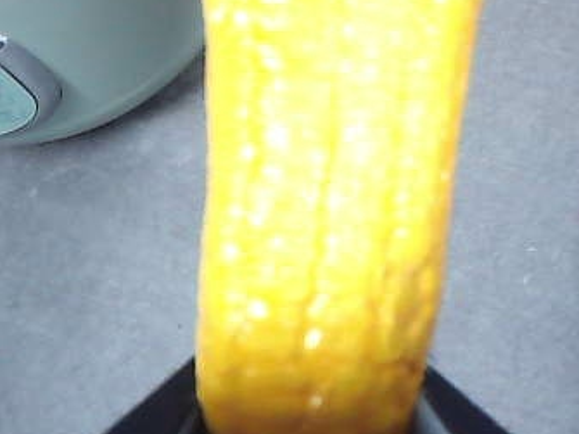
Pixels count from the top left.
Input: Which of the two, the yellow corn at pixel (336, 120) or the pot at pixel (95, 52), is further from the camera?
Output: The pot
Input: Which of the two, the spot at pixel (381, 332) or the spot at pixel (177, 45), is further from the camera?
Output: The spot at pixel (177, 45)
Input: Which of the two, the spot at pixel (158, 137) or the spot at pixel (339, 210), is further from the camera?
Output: The spot at pixel (158, 137)
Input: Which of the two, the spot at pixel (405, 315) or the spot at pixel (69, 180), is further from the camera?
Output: The spot at pixel (69, 180)
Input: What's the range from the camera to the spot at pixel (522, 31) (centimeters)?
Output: 40.0 cm
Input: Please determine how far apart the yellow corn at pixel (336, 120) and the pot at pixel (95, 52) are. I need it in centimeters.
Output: 28.4 cm
